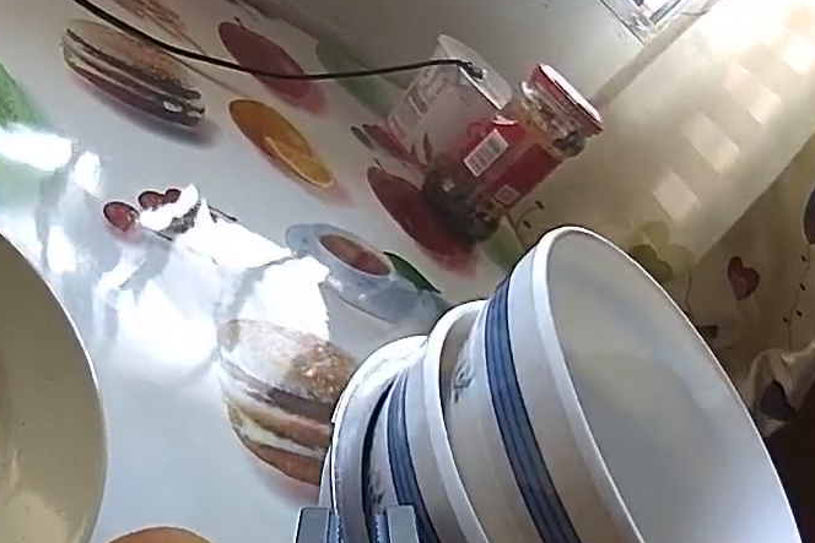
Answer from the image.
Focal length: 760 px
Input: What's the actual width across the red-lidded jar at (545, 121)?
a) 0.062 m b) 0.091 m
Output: a) 0.062 m
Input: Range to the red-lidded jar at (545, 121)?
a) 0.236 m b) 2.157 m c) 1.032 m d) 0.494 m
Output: d) 0.494 m
